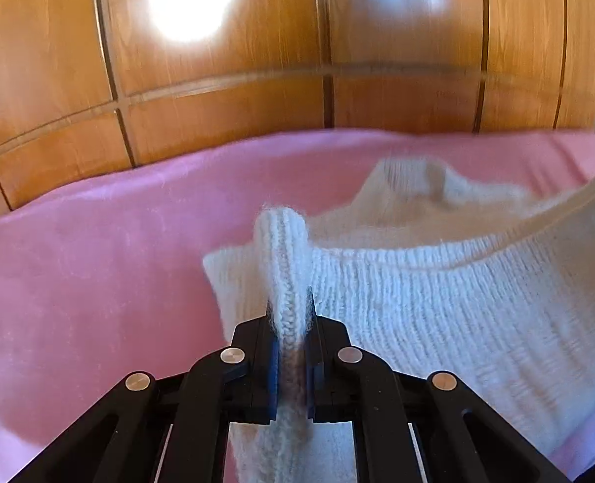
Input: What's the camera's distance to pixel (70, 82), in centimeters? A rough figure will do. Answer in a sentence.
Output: Along the camera's viewing axis, pixel (70, 82) is 39 cm out.
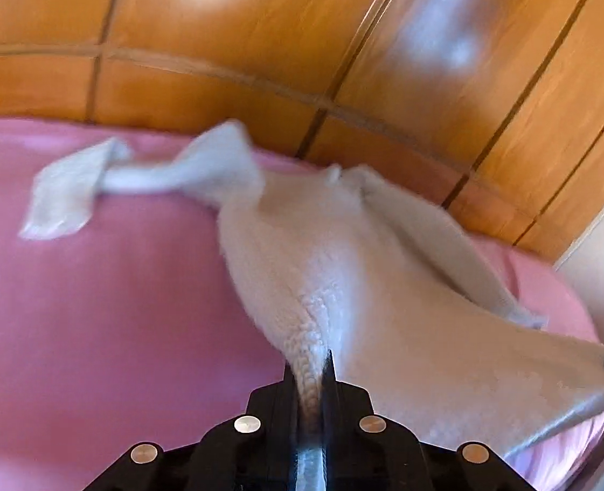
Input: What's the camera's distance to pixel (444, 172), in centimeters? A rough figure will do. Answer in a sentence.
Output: Along the camera's viewing axis, pixel (444, 172) is 72 cm out.
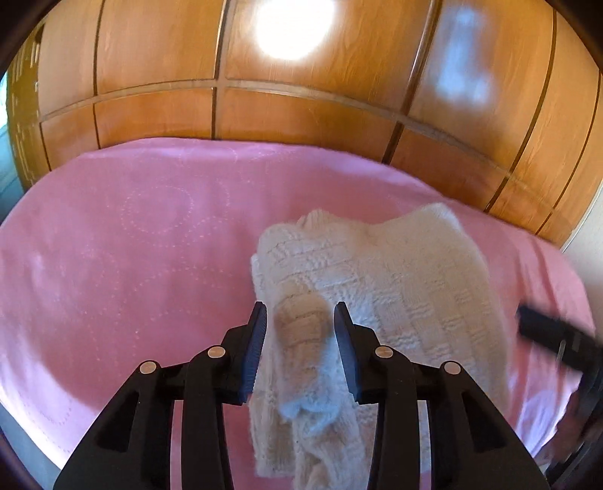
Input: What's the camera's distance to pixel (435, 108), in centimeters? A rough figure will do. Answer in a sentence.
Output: Along the camera's viewing axis, pixel (435, 108) is 37 cm out.
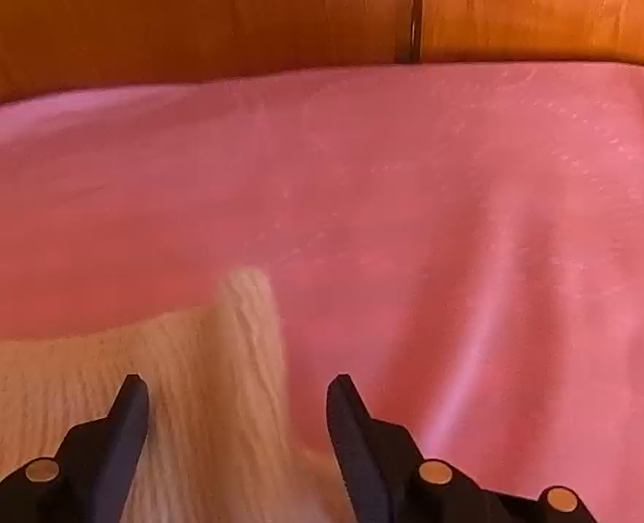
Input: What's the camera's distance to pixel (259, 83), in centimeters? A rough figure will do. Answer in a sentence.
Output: Along the camera's viewing axis, pixel (259, 83) is 28 cm out.
